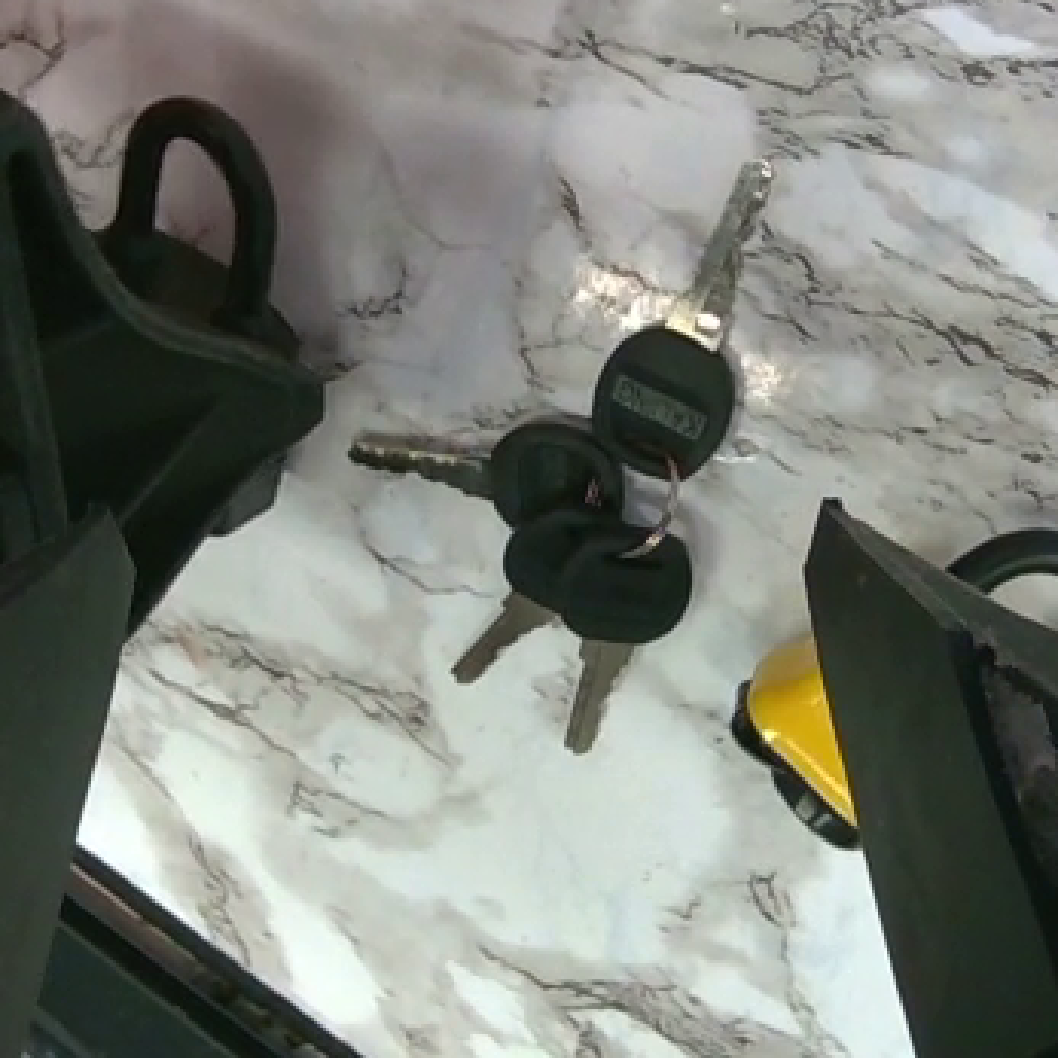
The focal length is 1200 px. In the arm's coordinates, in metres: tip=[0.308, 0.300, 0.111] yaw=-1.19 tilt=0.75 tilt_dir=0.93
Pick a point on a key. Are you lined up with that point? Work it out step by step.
Key: at (666, 388)
Spot straight below the gripper: (688, 390)
Offset right in the picture ≈ -0.004 m
Offset up in the picture ≈ 0.000 m
Picture right, in the arm's axes = (cos(yaw), sin(yaw)) = (cos(-1.19), sin(-1.19)) = (0.372, -0.928)
Picture up, in the arm's axes = (-sin(yaw), cos(yaw)) = (0.928, 0.372)
Move = offset right * picture right + offset up * picture up = -0.004 * (0.372, -0.928) + 0.000 * (0.928, 0.372) = (-0.001, 0.004) m
New position = tip + move = (0.308, 0.300) + (-0.001, 0.004) = (0.307, 0.304) m
Length of the move = sqrt((-0.001)^2 + 0.004^2) = 0.004 m
Lined up (within 0.02 m)? 0.004 < 0.02, so yes
